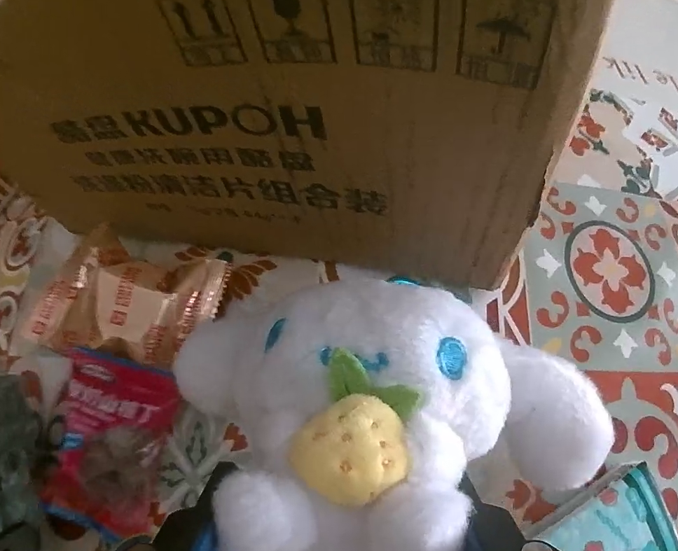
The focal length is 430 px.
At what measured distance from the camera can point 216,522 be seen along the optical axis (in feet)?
0.264

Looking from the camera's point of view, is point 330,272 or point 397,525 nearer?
point 397,525

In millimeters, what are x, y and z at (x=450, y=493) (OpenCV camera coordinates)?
(24, 46, 82)

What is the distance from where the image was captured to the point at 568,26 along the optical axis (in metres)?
0.063

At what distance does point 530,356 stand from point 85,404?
0.165 meters

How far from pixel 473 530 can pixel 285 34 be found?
113mm

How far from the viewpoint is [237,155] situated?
0.128 m

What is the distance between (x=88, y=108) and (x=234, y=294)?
0.104 metres

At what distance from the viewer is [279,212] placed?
15.5cm

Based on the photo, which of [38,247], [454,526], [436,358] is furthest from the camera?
[38,247]

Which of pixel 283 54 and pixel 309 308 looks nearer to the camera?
pixel 283 54

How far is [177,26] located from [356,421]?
100 millimetres

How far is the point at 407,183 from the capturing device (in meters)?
0.123

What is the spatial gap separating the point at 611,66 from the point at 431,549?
0.333 m

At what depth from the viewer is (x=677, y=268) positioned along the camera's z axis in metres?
0.172

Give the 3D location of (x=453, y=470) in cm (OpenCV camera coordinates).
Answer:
(2.7, 4.4, 8.9)

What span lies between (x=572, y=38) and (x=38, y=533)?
0.771ft

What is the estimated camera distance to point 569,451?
10.6 cm

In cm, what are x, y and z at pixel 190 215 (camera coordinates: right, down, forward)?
(-6.1, -2.7, 17.1)

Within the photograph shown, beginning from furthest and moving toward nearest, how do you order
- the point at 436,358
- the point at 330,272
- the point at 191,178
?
the point at 330,272 > the point at 191,178 > the point at 436,358

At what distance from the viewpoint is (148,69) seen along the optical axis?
0.320ft

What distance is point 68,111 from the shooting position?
11.6 centimetres
